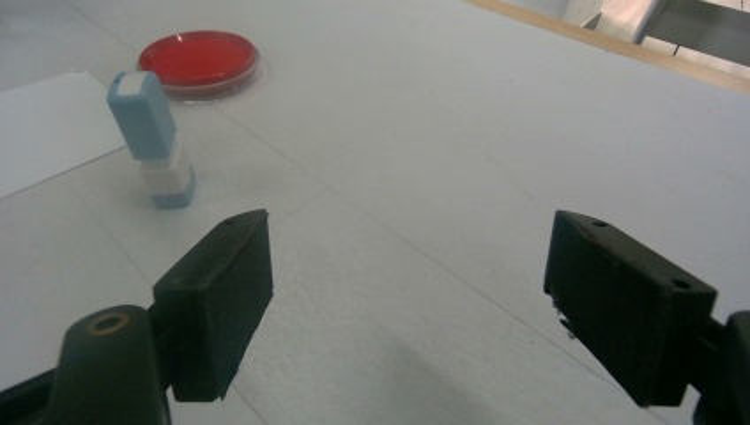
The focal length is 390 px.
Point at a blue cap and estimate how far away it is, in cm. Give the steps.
Position in the image: (137, 100)
Edges: (120, 125), (166, 105)
Size in the image = √((166 − 120)² + (125 − 105)²) = 50 px
Actual size ≈ 2.0 cm
Distance from the camera = focal length × actual size ÷ size in the image = 390 × 2.0 ÷ 50 = 15.6 cm
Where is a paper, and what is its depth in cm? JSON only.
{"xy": [61, 131], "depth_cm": 22.2}
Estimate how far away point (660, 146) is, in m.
0.25
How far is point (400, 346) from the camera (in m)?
0.15
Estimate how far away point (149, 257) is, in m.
0.17
